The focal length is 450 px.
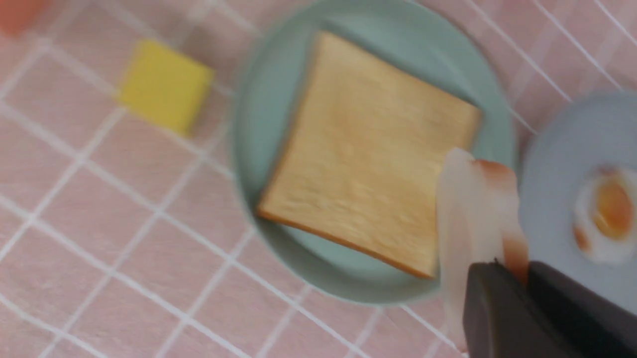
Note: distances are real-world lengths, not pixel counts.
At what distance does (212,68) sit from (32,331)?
0.172 m

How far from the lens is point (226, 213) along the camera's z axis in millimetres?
267

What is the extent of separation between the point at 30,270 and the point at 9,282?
0.037 ft

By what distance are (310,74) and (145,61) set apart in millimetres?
94

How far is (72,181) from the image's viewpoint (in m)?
0.244

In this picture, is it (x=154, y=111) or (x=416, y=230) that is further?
(x=416, y=230)

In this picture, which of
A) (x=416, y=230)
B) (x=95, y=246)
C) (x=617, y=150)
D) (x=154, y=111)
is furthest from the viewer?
(x=617, y=150)

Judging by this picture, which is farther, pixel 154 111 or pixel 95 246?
pixel 95 246

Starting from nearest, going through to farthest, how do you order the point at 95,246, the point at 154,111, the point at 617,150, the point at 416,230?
the point at 154,111, the point at 95,246, the point at 416,230, the point at 617,150

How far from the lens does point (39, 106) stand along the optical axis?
241 mm

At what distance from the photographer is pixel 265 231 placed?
25.8 centimetres

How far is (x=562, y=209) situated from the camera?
13.27 inches

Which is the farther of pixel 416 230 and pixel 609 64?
pixel 609 64

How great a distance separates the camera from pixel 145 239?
0.253 m

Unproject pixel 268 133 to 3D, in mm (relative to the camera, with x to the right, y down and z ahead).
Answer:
(-36, -33, 273)

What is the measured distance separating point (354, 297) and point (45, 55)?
0.219 m

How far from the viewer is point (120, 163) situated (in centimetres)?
25.2

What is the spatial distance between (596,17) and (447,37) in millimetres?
149

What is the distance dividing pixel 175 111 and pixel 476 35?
21.9cm

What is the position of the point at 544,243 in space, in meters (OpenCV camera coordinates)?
(0.158, 0.041, 0.331)

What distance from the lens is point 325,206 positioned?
0.854 ft

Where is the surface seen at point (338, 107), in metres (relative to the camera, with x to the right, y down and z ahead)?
(0.006, -0.048, 0.267)

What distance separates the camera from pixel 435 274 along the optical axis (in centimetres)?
28.0
